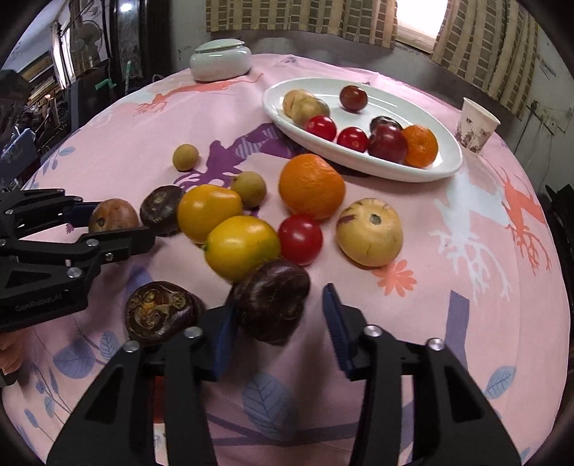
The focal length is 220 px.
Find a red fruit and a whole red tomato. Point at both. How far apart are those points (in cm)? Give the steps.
Red fruit: at (351, 138), depth ≈ 17.4 cm
Whole red tomato: at (300, 232), depth ≈ 12.8 cm
Difference across the image ≈ 9.7 cm
Depth difference = 17.4 − 12.8 = 4.6 cm
Distance = √(difference across the image² + depth difference²) = √(9.7² + 4.6²) = 10.7 cm
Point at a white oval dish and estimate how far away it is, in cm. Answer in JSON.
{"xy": [383, 102], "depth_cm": 28.3}
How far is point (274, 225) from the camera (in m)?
0.15
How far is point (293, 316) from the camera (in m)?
0.10
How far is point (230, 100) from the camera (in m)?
0.28
